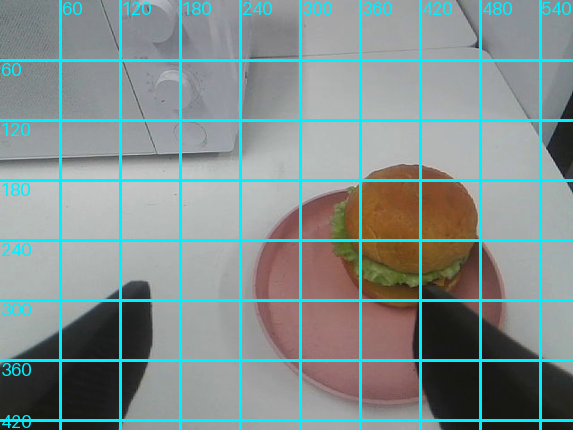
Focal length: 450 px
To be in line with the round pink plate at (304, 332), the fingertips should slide 19 millimetres to the right.
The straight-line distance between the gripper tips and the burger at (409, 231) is 232 millimetres.
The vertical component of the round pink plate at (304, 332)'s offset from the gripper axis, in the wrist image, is 166 millimetres down.
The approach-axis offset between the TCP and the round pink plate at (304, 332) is 209 millimetres.
